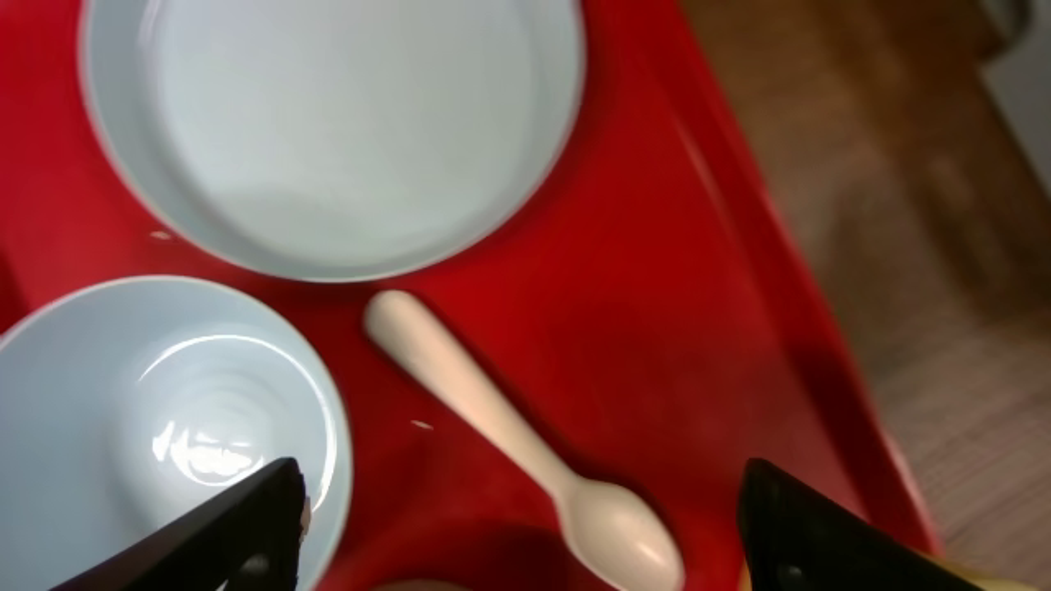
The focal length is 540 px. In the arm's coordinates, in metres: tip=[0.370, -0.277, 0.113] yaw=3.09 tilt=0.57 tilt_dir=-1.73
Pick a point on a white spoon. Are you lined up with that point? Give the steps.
White spoon: at (618, 540)
Going straight down, the gripper lands at: (503, 417)
Offset right in the image ≈ 0.046 m
Offset up in the image ≈ -0.048 m
Image right, in the arm's axes = (cos(yaw), sin(yaw)) = (cos(3.09), sin(3.09)) = (-0.999, 0.052)
Image up, in the arm's axes = (-sin(yaw), cos(yaw)) = (-0.052, -0.999)
Move = offset right × image right + offset up × image up = 0.046 × (-0.999, 0.052) + (-0.048) × (-0.052, -0.999) = (-0.043, 0.050) m
Goal = tip + move = (0.370, -0.277) + (-0.043, 0.050) = (0.327, -0.227) m
Distance to move = √((-0.043)² + 0.050²) = 0.066 m
Lined up (within 0.02 m)? 0.066 ≥ 0.02, so no
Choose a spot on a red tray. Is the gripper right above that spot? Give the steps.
Red tray: at (633, 306)
Going straight down, the gripper lands at: (503, 417)
Offset right in the image ≈ 0.054 m
Offset up in the image ≈ 0.045 m
Image right, in the arm's axes = (cos(yaw), sin(yaw)) = (cos(3.09), sin(3.09)) = (-0.999, 0.052)
Image up, in the arm's axes = (-sin(yaw), cos(yaw)) = (-0.052, -0.999)
Move = offset right × image right + offset up × image up = 0.054 × (-0.999, 0.052) + 0.045 × (-0.052, -0.999) = (-0.056, -0.042) m
Goal = tip + move = (0.370, -0.277) + (-0.056, -0.042) = (0.314, -0.319) m
Distance to move = √((-0.056)² + (-0.042)²) = 0.070 m
Lined up (within 0.02 m)? 0.070 ≥ 0.02, so no
